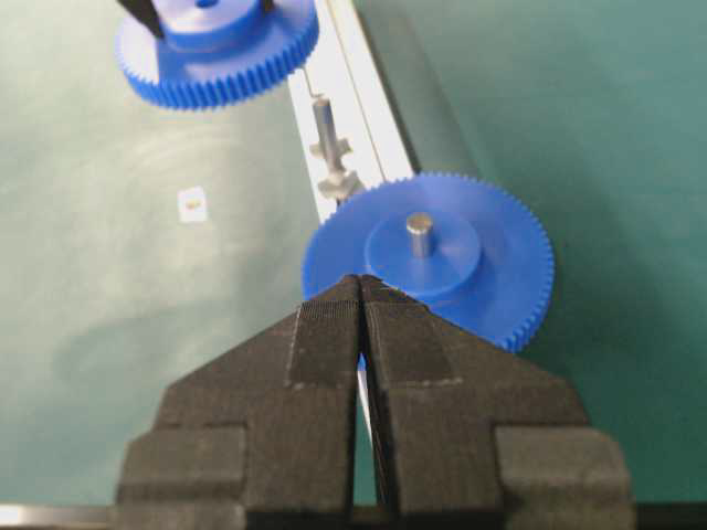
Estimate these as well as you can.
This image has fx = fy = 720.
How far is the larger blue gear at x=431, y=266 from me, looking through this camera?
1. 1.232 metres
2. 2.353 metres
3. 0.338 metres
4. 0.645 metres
3

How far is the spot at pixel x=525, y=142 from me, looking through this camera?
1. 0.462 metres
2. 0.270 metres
1

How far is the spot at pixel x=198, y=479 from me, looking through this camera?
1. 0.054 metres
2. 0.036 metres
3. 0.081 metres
3

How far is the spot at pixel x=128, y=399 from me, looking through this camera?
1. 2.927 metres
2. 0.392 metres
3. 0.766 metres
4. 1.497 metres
2

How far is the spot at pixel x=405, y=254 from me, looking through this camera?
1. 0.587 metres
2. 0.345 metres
2

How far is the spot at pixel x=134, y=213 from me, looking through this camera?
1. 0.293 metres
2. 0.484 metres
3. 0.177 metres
2

